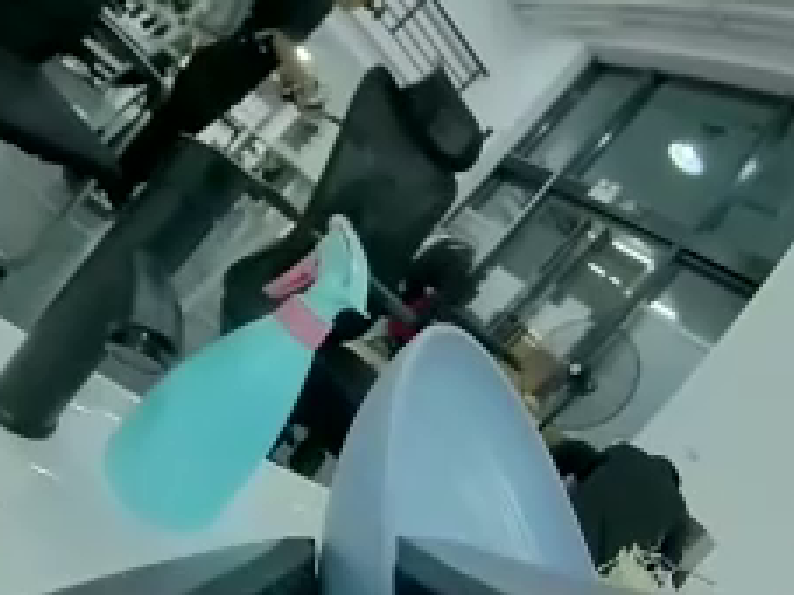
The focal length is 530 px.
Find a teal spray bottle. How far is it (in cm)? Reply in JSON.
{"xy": [201, 432], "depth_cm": 27.7}
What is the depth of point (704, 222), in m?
3.69
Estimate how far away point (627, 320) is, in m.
3.73
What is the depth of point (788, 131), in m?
3.52
